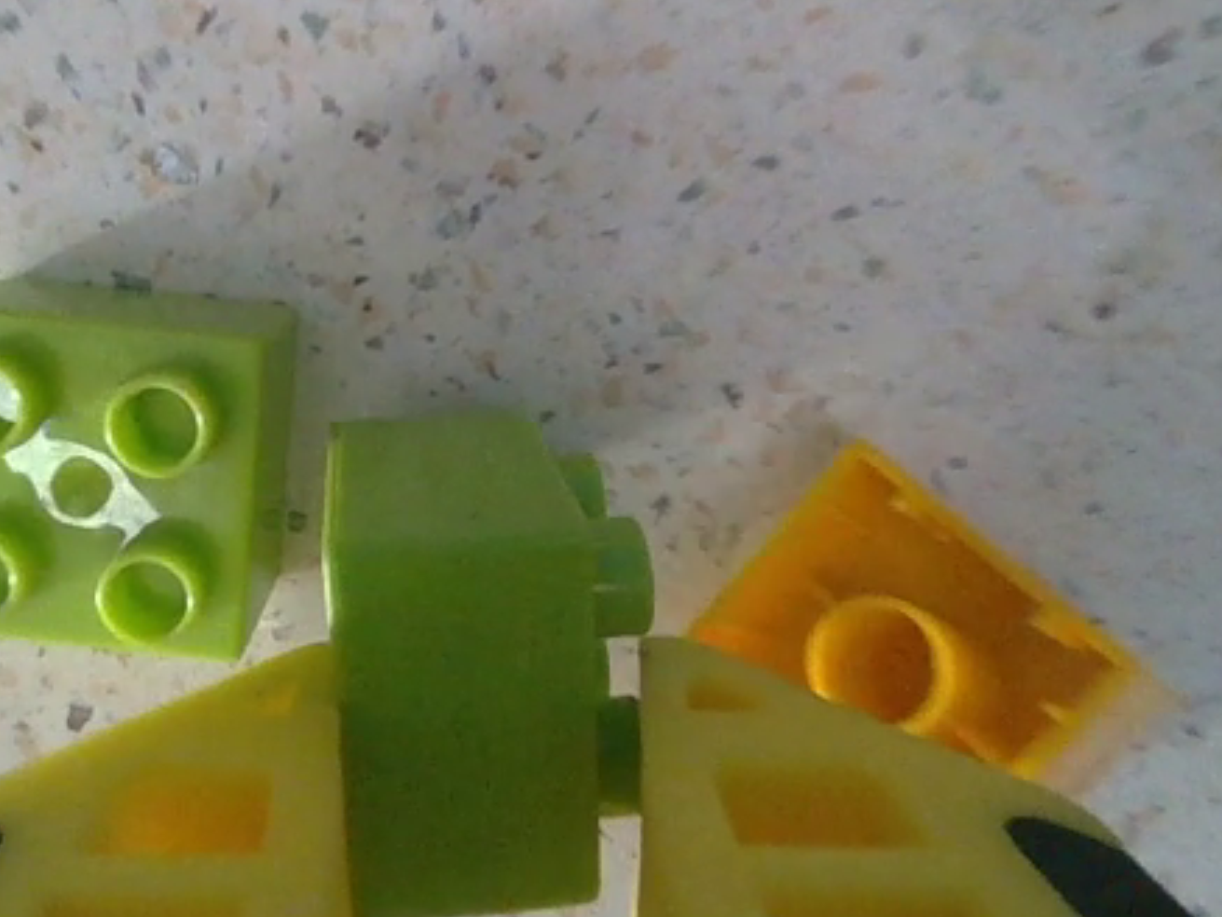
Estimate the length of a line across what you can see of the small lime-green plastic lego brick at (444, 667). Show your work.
Physical size ≈ 1.9 cm
Edge pixels: (343, 677), (605, 653)
Apparent size = √((605 − 343)² + (677 − 653)²) = 263 px
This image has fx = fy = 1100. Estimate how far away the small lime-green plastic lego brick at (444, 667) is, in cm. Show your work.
Depth = focal length × physical size ÷ apparent size = 1100 × 1.9 ÷ 263 = 7.9 cm
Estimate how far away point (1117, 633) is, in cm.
12.2
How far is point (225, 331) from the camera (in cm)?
10.1
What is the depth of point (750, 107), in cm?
11.3
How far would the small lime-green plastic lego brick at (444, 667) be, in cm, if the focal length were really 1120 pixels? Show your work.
Depth = focal length × physical size ÷ apparent size = 1120 × 1.9 ÷ 263 = 8.1 cm
